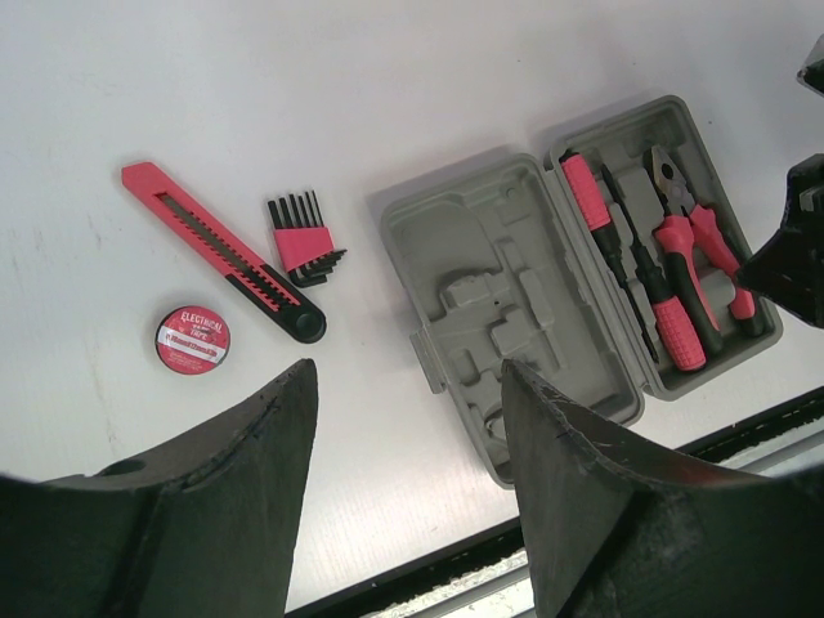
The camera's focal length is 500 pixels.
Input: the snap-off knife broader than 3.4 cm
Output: no
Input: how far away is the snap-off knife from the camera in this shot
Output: approx. 31.2 cm
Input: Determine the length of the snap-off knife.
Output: approx. 16.2 cm
